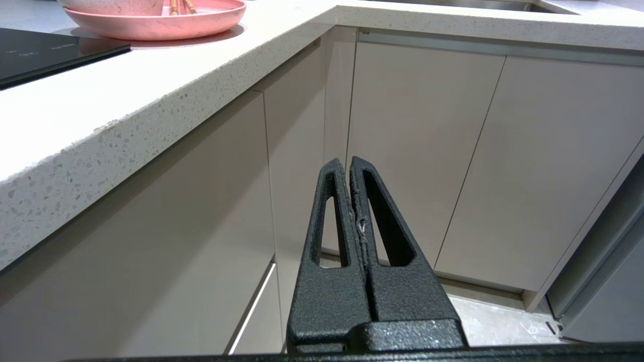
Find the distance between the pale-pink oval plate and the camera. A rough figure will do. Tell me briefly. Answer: About 34 cm.
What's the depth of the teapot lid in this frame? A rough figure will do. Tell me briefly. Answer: I don't see the teapot lid anywhere in the frame.
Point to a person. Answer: I don't see the person anywhere in the frame.
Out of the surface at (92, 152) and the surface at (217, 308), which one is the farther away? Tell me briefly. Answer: The more distant is the surface at (217, 308).
